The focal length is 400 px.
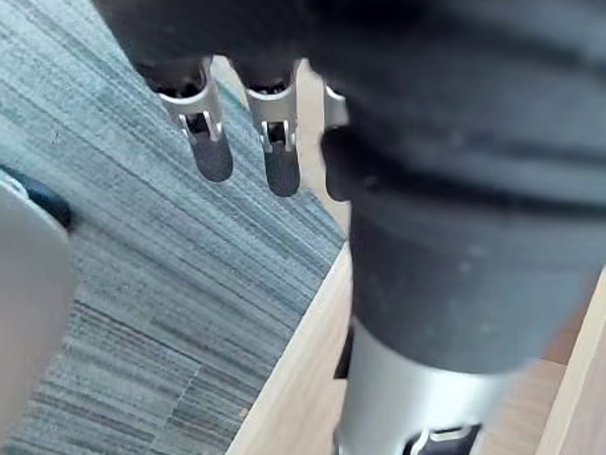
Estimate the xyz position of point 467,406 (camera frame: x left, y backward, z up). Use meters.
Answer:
(-0.025, -0.057, -0.027)

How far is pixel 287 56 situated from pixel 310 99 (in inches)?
17.28

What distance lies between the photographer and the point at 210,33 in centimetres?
6.7

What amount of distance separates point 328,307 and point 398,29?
0.64 metres

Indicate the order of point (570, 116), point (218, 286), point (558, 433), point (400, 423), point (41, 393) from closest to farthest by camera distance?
point (570, 116) < point (400, 423) < point (558, 433) < point (41, 393) < point (218, 286)

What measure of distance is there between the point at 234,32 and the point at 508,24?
0.04 m

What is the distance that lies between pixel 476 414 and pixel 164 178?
0.57m

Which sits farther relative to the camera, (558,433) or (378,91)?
(558,433)

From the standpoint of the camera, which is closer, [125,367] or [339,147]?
[339,147]

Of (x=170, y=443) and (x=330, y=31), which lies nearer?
(x=330, y=31)

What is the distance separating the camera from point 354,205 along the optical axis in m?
0.06

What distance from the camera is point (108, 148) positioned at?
21.67 inches

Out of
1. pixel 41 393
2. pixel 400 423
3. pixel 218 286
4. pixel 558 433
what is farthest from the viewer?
pixel 218 286

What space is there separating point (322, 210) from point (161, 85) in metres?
0.57

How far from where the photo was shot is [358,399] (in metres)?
0.07

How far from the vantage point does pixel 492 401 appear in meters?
0.06

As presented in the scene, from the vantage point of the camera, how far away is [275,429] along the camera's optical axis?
1.958ft

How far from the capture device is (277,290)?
0.66 meters

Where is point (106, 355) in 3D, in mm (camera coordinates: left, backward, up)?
(257, -540, -170)

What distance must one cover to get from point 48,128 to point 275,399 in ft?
1.53

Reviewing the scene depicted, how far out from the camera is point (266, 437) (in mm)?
588

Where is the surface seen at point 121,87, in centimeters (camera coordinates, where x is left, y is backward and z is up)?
(23.2, -56.0, 17.9)

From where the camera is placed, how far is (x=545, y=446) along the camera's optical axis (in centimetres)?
30.4
